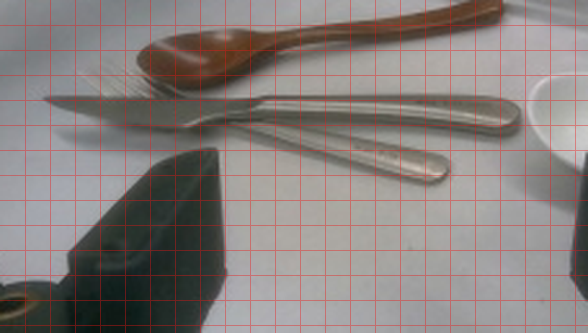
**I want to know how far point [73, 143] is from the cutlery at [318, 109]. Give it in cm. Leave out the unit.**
13.7

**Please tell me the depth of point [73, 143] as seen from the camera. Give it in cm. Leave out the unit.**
29.6

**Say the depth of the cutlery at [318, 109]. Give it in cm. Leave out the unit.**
23.5

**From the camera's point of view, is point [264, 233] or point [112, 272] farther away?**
point [264, 233]

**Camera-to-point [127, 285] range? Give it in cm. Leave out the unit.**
6.8

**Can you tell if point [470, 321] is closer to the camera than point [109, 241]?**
no

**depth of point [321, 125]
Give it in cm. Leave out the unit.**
23.6

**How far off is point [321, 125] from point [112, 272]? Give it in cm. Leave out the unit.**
17.4

